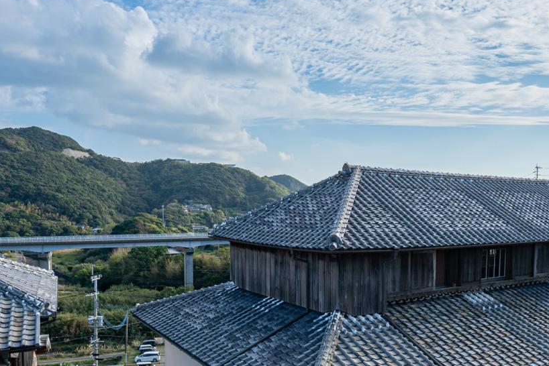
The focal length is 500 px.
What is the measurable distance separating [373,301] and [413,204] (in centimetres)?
421

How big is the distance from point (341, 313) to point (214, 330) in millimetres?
4235

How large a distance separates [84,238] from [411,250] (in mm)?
51167

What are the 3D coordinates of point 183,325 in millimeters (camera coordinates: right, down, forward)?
(-2826, 4606, 15644)

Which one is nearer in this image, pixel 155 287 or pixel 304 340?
pixel 304 340

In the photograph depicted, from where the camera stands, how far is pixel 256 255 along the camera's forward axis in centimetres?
1602

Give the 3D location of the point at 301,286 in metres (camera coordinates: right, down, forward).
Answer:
(0.78, 2.94, 13.56)

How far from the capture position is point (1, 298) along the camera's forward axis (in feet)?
41.5

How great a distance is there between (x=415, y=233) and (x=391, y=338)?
3262mm

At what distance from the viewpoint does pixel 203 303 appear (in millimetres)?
17105

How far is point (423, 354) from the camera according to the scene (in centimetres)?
1086

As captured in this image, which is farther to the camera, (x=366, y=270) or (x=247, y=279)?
(x=247, y=279)

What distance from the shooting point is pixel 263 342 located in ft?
40.6

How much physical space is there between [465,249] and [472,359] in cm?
415

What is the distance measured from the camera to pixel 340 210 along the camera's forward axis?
1368 centimetres

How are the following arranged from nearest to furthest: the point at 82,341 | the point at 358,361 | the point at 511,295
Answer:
1. the point at 358,361
2. the point at 511,295
3. the point at 82,341

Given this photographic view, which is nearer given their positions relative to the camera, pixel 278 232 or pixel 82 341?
pixel 278 232

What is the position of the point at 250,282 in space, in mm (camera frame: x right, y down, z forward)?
(-760, 3423, 16499)

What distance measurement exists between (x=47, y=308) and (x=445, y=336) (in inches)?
388

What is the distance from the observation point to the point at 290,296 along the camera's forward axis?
14.1 metres

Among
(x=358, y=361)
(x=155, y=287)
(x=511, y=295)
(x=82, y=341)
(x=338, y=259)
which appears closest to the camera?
(x=358, y=361)

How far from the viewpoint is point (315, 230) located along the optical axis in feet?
43.6

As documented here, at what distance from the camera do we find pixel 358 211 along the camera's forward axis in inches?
548
